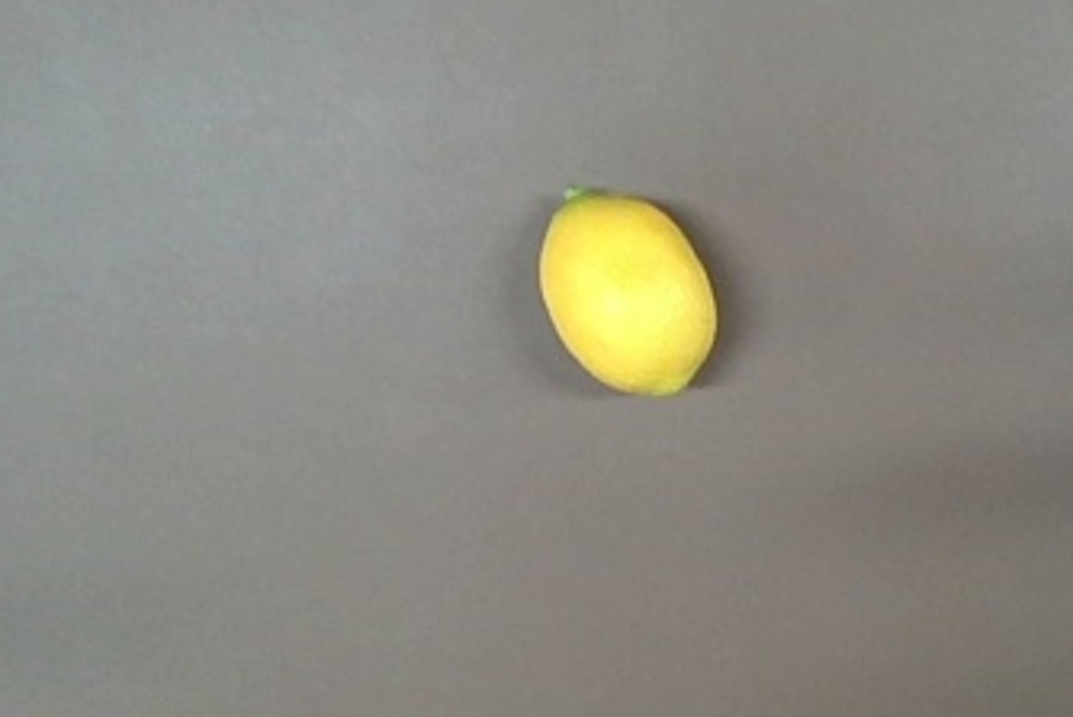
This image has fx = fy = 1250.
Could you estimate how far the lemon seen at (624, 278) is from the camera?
about 49.7 cm
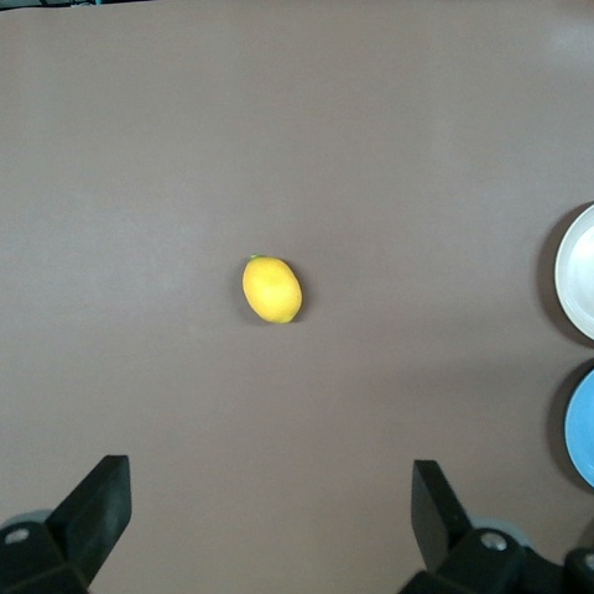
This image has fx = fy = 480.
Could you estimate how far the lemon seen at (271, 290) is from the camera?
about 56.8 cm
